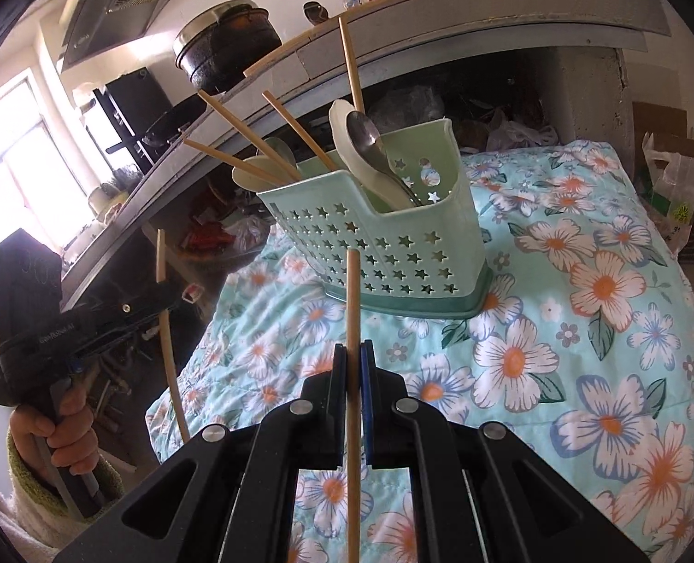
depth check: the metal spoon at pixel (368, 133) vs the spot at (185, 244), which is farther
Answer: spot at (185, 244)
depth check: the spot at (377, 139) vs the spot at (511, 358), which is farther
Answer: spot at (377, 139)
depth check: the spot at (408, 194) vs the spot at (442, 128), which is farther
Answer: spot at (408, 194)
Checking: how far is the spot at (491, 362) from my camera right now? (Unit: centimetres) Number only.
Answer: 17.5
